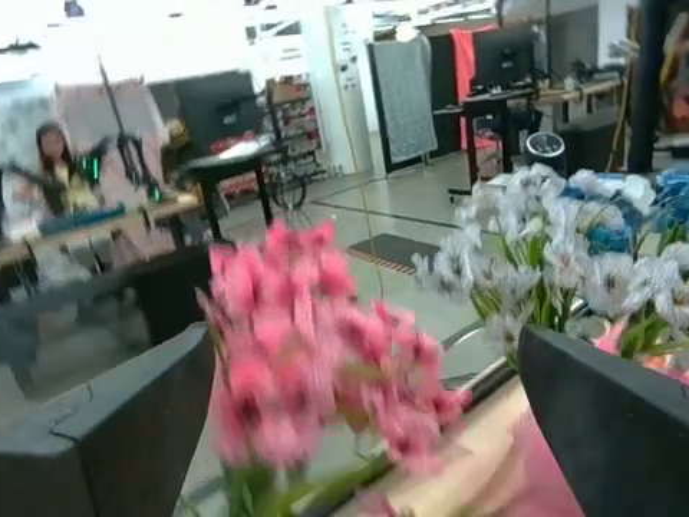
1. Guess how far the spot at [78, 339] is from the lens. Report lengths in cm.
308.5 centimeters
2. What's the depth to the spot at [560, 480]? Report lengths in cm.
43.9 centimeters
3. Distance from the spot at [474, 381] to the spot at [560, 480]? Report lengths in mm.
233 millimeters
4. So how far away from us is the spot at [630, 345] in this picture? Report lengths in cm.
30.9 centimeters
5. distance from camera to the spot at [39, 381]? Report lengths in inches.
104.6 inches
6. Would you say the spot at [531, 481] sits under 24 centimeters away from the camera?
No
